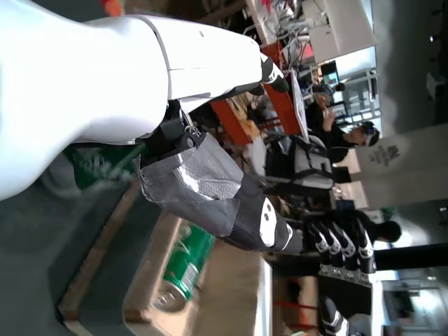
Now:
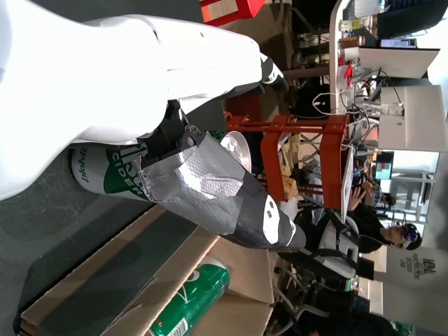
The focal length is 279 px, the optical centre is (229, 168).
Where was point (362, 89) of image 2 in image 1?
[285, 10]
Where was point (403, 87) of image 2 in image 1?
out of view
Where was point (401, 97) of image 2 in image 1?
[322, 6]
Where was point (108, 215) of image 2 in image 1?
[92, 210]
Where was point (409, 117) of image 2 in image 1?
[335, 23]
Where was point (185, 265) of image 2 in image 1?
[171, 220]
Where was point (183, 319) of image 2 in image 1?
[190, 264]
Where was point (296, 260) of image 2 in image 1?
[281, 191]
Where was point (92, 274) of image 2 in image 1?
[100, 258]
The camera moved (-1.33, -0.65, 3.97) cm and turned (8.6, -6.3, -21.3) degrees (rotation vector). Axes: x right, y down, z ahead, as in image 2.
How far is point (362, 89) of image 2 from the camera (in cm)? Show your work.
Same point in image 1: (285, 10)
Lens distortion: small
Corrected for the turn = (285, 10) rotated by (-8.6, 6.3, 21.3) degrees = (358, 91)
Parallax in x = 358 − 362 = -4 px, too small to triangulate
Depth by eye ≈ 160.1 cm
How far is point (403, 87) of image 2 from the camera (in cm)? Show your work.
Same point in image 1: out of view, so can't triangulate
Depth by eye ≈ 159.9 cm
